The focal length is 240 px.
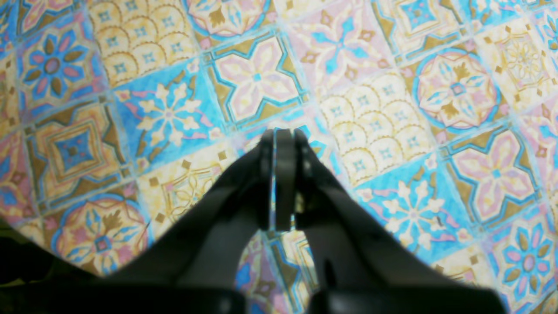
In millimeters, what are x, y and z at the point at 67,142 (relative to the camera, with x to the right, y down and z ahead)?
(-201, -16, 218)

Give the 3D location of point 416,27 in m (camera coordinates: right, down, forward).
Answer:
(0.136, -0.135, 0.240)

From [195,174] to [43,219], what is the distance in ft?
0.459

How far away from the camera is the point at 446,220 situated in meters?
0.214

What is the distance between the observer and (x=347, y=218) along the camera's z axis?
0.067 meters

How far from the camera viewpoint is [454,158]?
0.223 metres

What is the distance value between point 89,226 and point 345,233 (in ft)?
0.793

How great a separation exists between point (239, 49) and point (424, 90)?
7.36 inches

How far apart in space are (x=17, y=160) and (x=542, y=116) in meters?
0.505

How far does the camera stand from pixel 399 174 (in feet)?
0.723

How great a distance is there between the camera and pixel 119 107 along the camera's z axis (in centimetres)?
22.4

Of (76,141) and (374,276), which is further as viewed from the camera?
(76,141)

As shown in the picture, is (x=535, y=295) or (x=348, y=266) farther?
(x=535, y=295)

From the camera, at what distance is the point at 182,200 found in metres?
0.214

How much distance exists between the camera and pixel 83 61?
22.8cm

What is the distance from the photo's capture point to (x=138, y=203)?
0.213 metres

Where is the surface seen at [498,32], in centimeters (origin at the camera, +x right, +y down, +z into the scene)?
(22.2, -13.2, 24.0)

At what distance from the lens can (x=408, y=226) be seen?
0.213 metres

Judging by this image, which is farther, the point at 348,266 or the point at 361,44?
the point at 361,44

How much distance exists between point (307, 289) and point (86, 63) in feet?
0.978

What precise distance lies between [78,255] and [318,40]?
298mm
